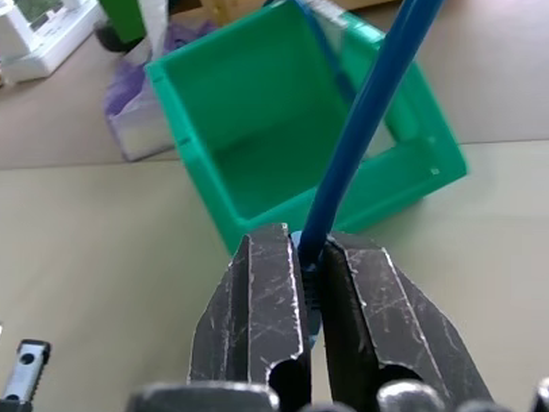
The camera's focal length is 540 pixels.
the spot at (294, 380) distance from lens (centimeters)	6
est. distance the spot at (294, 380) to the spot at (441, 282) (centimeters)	19
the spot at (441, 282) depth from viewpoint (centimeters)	24
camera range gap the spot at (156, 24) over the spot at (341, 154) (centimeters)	35
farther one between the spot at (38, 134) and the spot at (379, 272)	spot at (38, 134)
